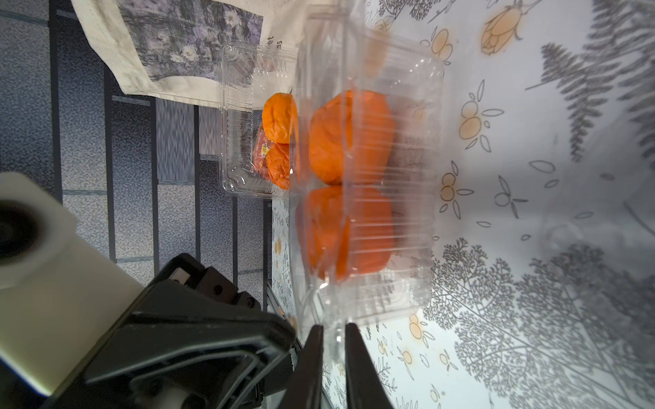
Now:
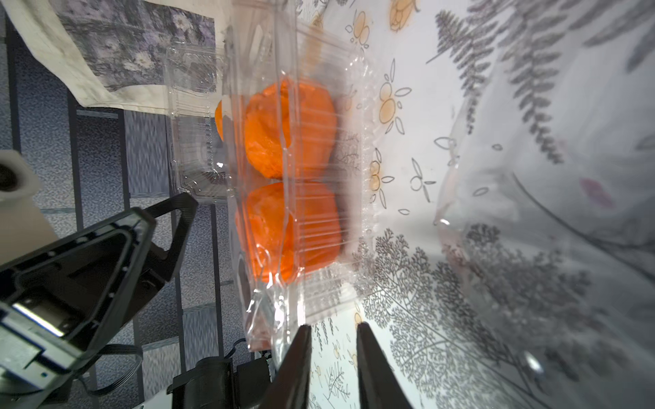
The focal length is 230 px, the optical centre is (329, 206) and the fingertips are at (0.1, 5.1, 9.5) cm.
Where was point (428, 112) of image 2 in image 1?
[524, 135]
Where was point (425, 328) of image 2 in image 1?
[502, 333]
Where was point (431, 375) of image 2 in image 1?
[505, 376]
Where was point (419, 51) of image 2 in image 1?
[516, 77]
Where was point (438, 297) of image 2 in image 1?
[521, 305]
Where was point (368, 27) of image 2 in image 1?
[452, 45]
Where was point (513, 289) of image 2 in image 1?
[613, 307]
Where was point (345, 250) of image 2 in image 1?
[402, 254]
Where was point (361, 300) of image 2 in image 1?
[419, 302]
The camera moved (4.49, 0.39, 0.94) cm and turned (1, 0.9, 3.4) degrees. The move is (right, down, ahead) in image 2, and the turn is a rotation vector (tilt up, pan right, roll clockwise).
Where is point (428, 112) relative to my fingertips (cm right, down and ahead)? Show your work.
Match in image 1: (524, 135)
Lens distortion: small
Without the rotation = (524, 135) rotated by (-1, -0.9, -3.4) degrees = (512, 129)
Disparity in x = 512 - 428 = 84 px
Pixels from centre = 512 - 329 = 183 px
Depth = (focal length × move right - pixels from centre × move ahead) / disparity = (230 × 4.49 - 183 × 0.94) / 84 = (1032.7 - 172.02) / 84 = 860.68 / 84 = 10.2 cm
Right of the camera ≈ 4.4 cm
Down from the camera ≈ -3.9 cm
Offset = (right, down, depth) - fingertips = (4.4, -3.9, 10.2) - (0.1, 5.1, 9.5) = (4.3, -9.0, 0.7) cm
Would closing now pinch that exact spot? no
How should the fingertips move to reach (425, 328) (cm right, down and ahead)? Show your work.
Match in image 1: (502, 333)
Lens distortion: small
Without the rotation = (502, 333) rotated by (-1, -0.9, -3.4) degrees = (505, 326)
Disparity in x = 505 - 425 = 80 px
Pixels from centre = 505 - 329 = 176 px
Depth = (focal length × move right - pixels from centre × move ahead) / disparity = (230 × 4.49 - 176 × 0.94) / 80 = (1032.7 - 165.44) / 80 = 867.26 / 80 = 10.8 cm
Right of the camera ≈ 4.5 cm
Down from the camera ≈ 5.4 cm
Offset = (right, down, depth) - fingertips = (4.5, 5.4, 10.8) - (0.1, 5.1, 9.5) = (4.4, 0.3, 1.3) cm
Would closing now pinch that exact spot? maybe
